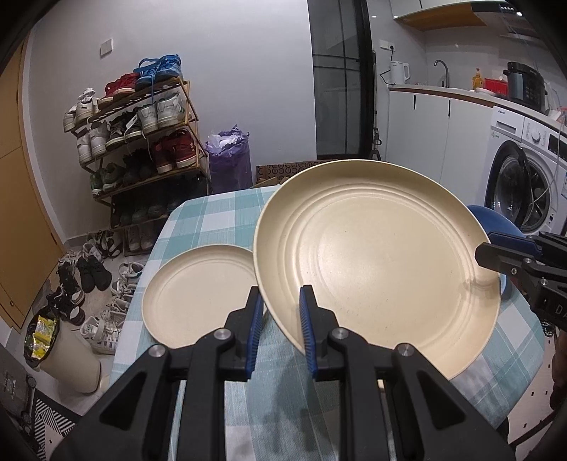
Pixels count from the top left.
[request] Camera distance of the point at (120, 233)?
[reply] Close to 1108 mm.
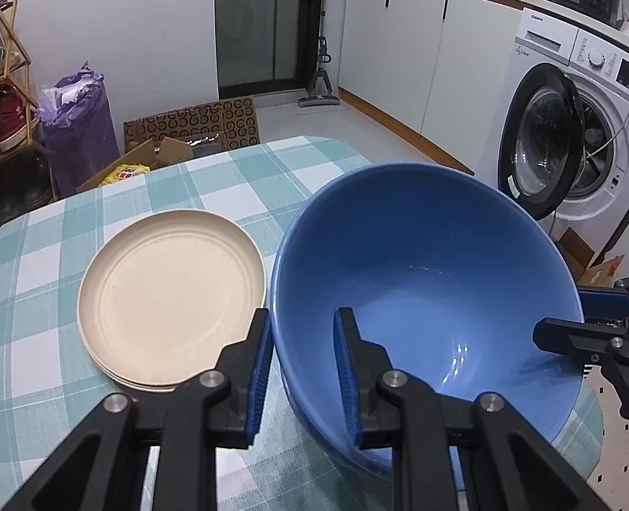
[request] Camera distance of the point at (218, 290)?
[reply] Close to 309 mm.
